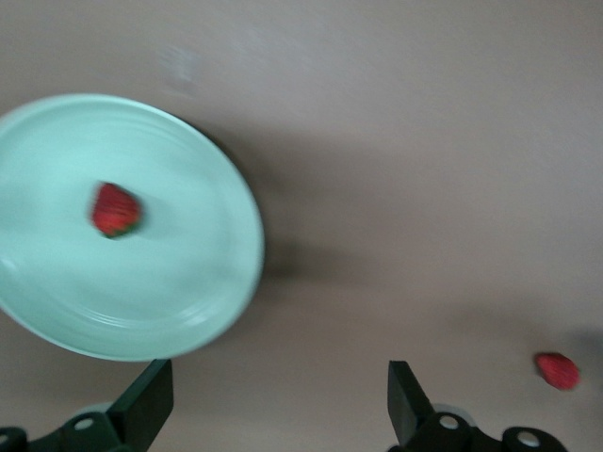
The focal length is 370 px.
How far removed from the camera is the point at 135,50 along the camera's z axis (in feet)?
0.793

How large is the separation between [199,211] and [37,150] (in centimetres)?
11.3

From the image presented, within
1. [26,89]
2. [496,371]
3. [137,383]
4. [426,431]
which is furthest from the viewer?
[496,371]

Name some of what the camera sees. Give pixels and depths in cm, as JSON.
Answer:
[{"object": "plate", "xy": [188, 282], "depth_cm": 29.2}]

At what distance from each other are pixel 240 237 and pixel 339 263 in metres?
0.086

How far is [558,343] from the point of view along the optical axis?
355 mm

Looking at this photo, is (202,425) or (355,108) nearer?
(355,108)

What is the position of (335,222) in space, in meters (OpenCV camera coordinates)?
(0.025, -0.006, 0.294)

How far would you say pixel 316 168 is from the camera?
0.278 m

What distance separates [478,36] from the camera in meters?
0.256

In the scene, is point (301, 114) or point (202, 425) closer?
point (301, 114)

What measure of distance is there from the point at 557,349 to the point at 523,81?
0.260 m

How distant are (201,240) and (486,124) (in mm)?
236

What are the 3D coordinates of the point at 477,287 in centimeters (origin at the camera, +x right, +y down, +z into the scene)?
(15.5, 5.2, 32.5)

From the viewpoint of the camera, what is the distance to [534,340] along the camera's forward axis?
351 mm

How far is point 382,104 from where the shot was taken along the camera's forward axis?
0.266m

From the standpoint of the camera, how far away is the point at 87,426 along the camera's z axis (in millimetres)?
102

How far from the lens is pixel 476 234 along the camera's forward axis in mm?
308
